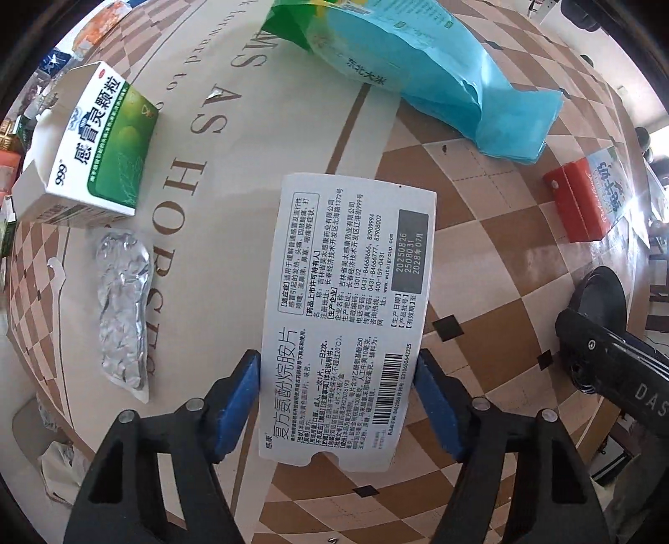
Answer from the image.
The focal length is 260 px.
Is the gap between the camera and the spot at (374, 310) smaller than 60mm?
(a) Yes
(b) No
b

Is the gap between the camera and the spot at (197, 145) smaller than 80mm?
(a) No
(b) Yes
a

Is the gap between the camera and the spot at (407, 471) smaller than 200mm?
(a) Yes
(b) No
a

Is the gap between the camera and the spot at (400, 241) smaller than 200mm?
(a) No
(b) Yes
b

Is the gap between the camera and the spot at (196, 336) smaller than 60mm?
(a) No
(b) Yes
a

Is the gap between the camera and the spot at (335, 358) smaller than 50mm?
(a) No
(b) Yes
a

